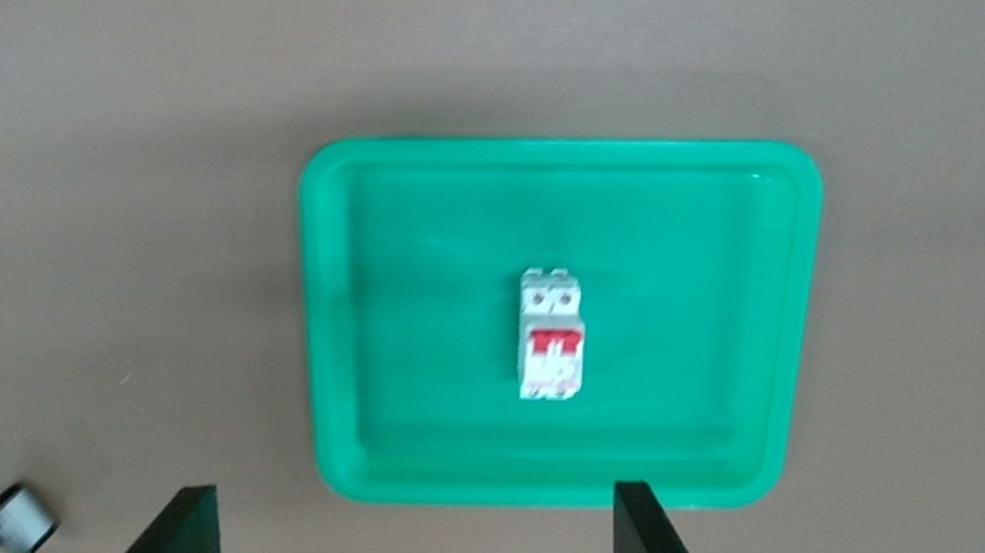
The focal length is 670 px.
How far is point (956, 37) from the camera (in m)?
0.419
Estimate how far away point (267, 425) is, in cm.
50.6
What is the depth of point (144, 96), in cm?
44.3
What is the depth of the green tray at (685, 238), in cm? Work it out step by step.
True span ~ 33.3 cm
Edge pixels: (308, 320), (802, 325)
Apparent span = sqrt((802 - 308)**2 + (325 - 320)**2) = 494 px
Distance from the camera = focal length * true span / apparent span = 670 * 33.3 / 494 = 45.2 cm
